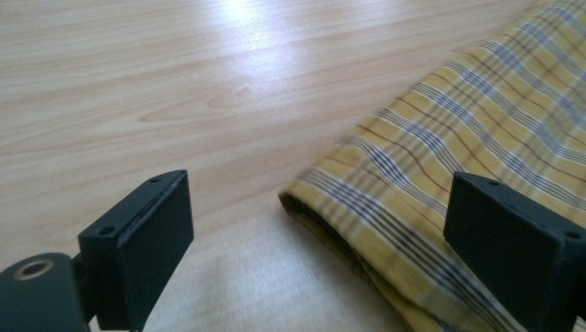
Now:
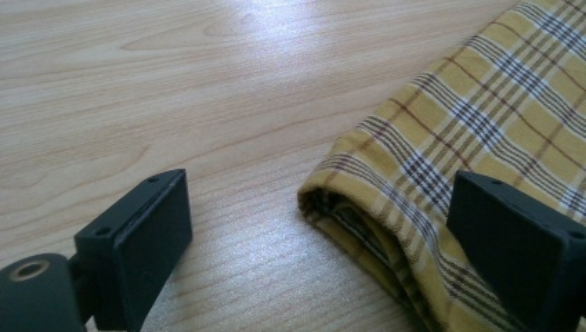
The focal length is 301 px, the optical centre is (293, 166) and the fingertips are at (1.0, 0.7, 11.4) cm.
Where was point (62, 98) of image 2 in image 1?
[92, 165]
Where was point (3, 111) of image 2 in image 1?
[44, 178]
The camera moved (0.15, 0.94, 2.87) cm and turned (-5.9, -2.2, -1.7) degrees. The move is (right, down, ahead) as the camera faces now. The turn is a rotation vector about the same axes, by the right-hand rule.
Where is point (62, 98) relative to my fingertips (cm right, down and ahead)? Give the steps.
In image 1: (92, 165)
Lens distortion: small
Corrected for the turn = (92, 165) rotated by (5.9, 2.2, 1.7) degrees = (108, 129)
Parallax in x = 108 - 62 = 46 px
Pixels from centre = 108 - 293 = -185 px
Depth = (focal length * move right - pixels from centre * move ahead) / parallax = (301 * 0.15 - (-185) * 2.87) / 46 = (45.15 - (-530.95)) / 46 = 576.1 / 46 = 12.5 cm
Right of the camera = (x - centre x) * depth / focal length = (62 - 293) * 12.5 / 301 = -9.6 cm
Down from the camera = (y - centre y) * depth / focal length = (98 - 166) * 12.5 / 301 = -2.8 cm
From the fingertips = (right, down, depth) - fingertips = (-9.6, -2.8, 12.5) - (1.0, 0.7, 11.4) = (-10.6, -3.5, 1.1) cm
Between the fingers? no
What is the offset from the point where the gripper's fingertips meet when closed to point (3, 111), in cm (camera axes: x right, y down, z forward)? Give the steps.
In image 1: (44, 178)
Lens distortion: small
Corrected for the turn = (44, 178) rotated by (5.9, 2.2, 1.7) degrees = (63, 140)
Parallax in x = 63 - 3 = 60 px
Pixels from centre = 63 - 293 = -230 px
Depth = (focal length * move right - pixels from centre * move ahead) / parallax = (301 * 0.15 - (-230) * 2.87) / 60 = (45.15 - (-660.1)) / 60 = 705.25 / 60 = 11.8 cm
Right of the camera = (x - centre x) * depth / focal length = (3 - 293) * 11.8 / 301 = -11.4 cm
Down from the camera = (y - centre y) * depth / focal length = (111 - 166) * 11.8 / 301 = -2.2 cm
From the fingertips = (right, down, depth) - fingertips = (-11.4, -2.2, 11.8) - (1.0, 0.7, 11.4) = (-12.4, -2.9, 0.4) cm
Between the fingers? no
